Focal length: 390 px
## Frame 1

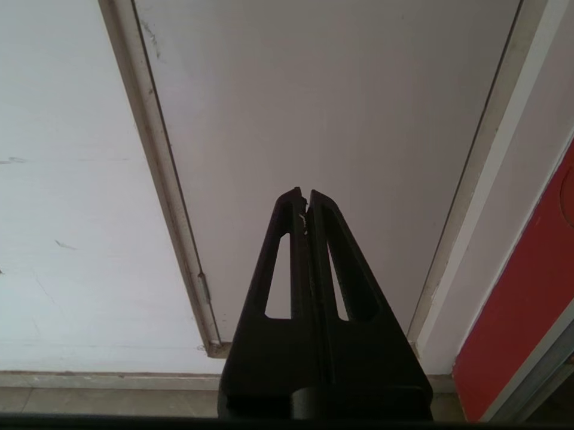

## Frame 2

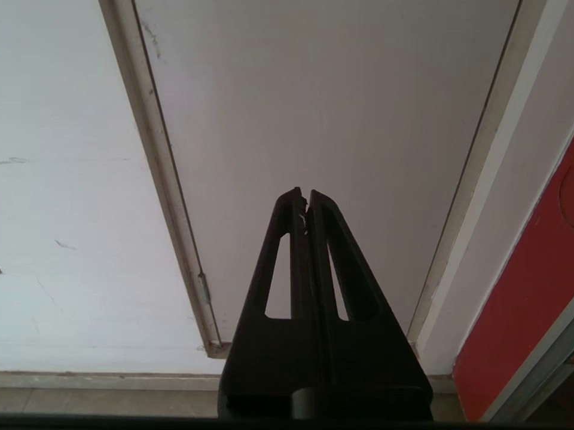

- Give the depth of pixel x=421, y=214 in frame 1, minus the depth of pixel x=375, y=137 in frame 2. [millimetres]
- 166 mm
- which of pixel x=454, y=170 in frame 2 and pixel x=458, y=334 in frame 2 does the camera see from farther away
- pixel x=458, y=334 in frame 2
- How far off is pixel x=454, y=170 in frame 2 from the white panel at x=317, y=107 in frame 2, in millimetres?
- roughly 388 mm
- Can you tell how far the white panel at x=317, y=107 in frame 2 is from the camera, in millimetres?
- roughly 856 mm
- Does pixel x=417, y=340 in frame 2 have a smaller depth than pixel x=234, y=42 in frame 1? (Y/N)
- N
